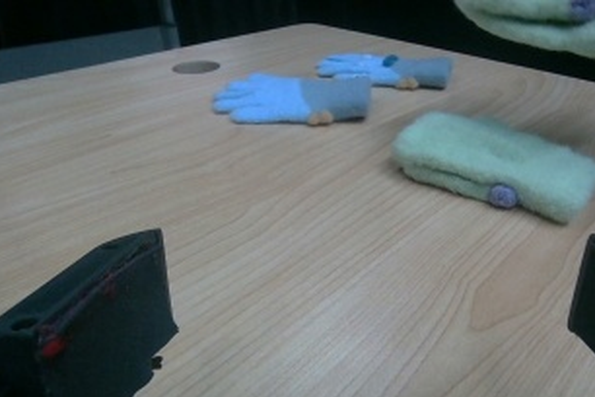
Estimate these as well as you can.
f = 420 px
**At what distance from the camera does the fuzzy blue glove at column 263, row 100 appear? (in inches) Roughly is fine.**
That's 14 in.

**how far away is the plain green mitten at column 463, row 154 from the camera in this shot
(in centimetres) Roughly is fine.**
Maybe 24 cm.

